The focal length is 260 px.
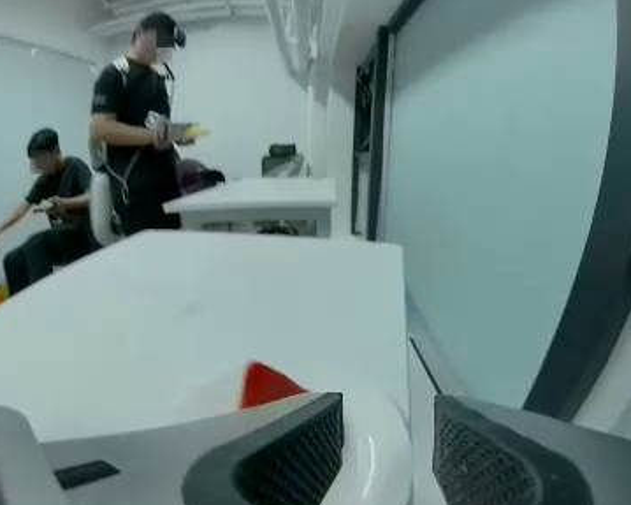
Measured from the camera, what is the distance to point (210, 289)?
39.6 centimetres

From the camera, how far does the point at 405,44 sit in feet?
3.951

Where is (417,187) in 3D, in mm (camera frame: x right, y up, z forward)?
(458, 308, 1148)

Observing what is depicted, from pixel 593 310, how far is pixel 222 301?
52.9cm

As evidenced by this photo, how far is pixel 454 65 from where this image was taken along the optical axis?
2.419 ft

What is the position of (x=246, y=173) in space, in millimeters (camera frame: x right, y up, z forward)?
(-845, 949, 3253)

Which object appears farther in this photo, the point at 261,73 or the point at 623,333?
the point at 261,73

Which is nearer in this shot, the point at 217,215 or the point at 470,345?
the point at 470,345

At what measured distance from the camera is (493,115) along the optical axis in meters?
0.564

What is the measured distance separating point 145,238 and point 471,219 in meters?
0.885

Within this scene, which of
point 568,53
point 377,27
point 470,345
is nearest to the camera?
point 568,53

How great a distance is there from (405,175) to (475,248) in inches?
29.20

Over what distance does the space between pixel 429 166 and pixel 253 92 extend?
2.783m

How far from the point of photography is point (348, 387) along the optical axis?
0.219 m

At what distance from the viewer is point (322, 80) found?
2.631 m

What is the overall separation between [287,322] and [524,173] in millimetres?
584

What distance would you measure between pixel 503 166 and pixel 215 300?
68.8 centimetres

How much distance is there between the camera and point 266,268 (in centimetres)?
45.1

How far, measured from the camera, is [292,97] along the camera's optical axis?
298.2 centimetres

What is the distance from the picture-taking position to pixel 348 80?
7.512ft

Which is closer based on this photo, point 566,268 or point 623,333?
point 623,333

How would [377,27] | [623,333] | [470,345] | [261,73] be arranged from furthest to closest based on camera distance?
[261,73] → [377,27] → [470,345] → [623,333]

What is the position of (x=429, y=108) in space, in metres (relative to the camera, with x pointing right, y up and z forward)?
(0.443, 0.612, 0.965)
